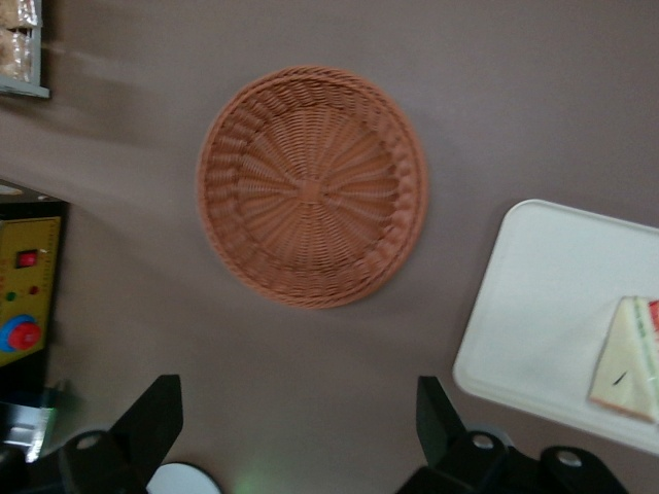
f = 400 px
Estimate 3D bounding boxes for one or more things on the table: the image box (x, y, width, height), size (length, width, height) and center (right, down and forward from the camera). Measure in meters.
brown wicker basket: [198, 66, 229, 242]; [0.282, 0.281, 0.060]; [-0.023, -0.071, 0.513] m

